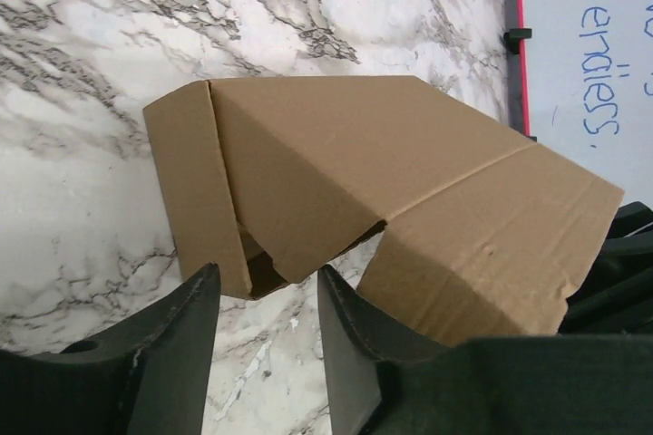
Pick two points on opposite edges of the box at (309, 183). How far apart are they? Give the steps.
Real span ≈ 18.9 cm
Opposite edges: (152, 148), (599, 248)
Span in pixels = √((599 − 152)² + (248 − 148)²) = 458 px
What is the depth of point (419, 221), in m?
0.12
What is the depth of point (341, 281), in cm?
12.2
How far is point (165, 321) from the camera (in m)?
0.09
